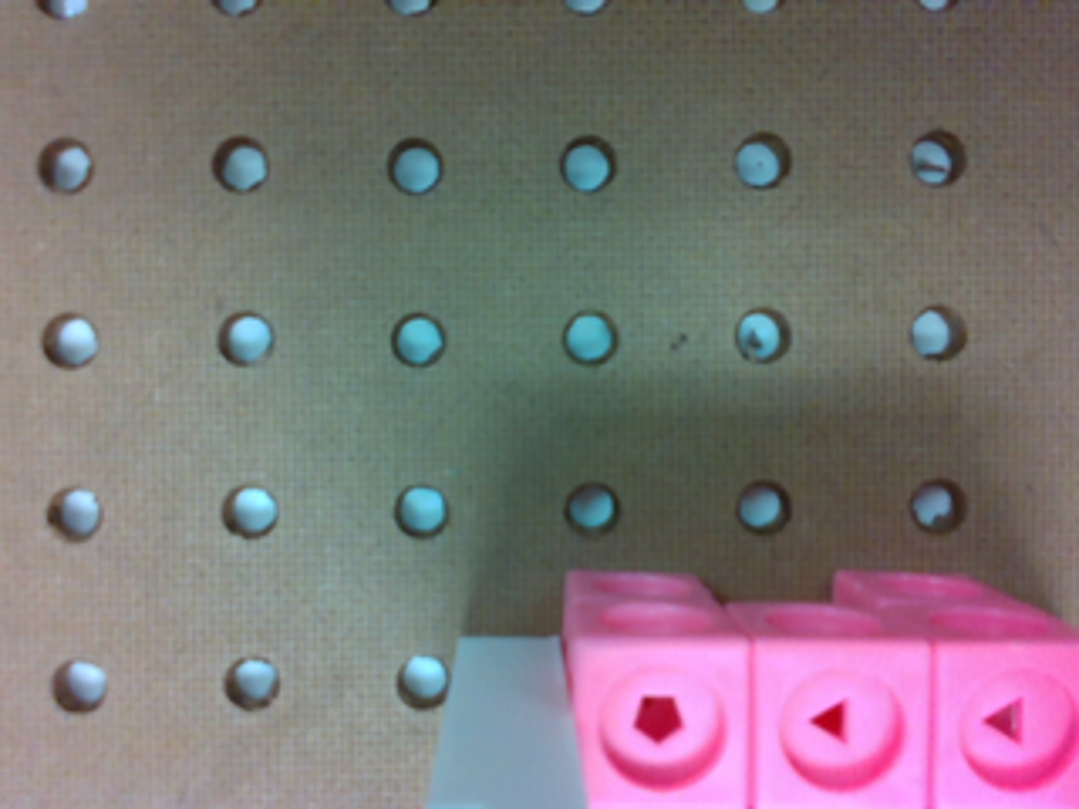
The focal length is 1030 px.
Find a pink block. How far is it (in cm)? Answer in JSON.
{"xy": [841, 682], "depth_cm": 11.8}
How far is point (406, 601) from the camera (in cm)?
15.3
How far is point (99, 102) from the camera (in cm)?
15.1
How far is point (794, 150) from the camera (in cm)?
15.2
